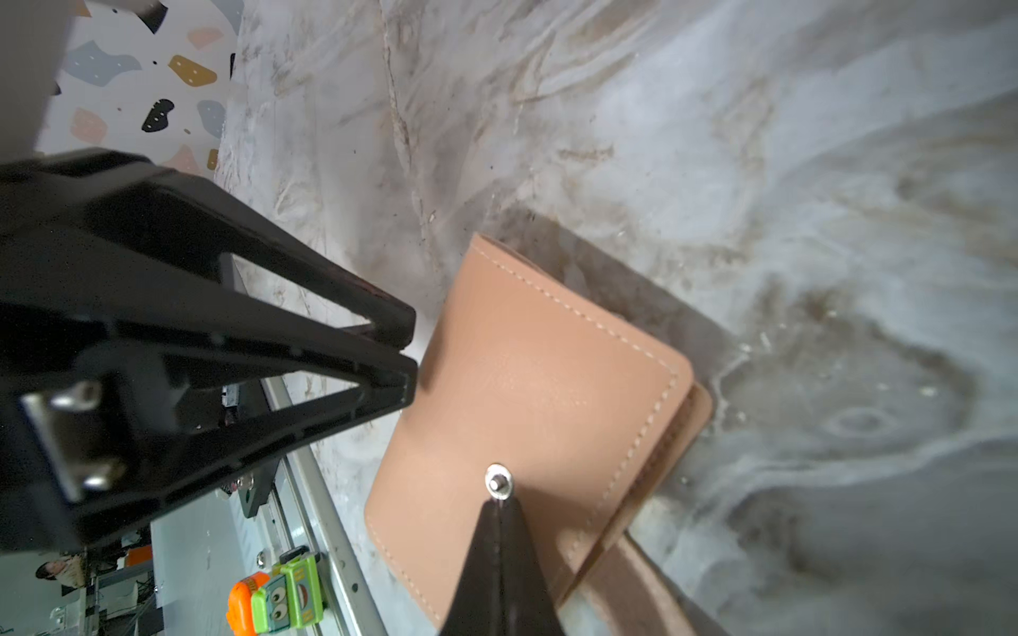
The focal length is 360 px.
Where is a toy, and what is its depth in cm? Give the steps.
Position in the image: (273, 603)
Edge pixels: (229, 601), (319, 583)
Apparent size = sqrt((319 - 229)**2 + (601 - 583)**2) = 92 px
Physical size ~ 4.7 cm
Distance from the camera = focal length * physical size / apparent size = 360 * 4.7 / 92 = 18.4 cm
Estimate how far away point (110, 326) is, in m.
0.07
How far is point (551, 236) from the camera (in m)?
0.11
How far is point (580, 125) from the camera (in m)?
0.11
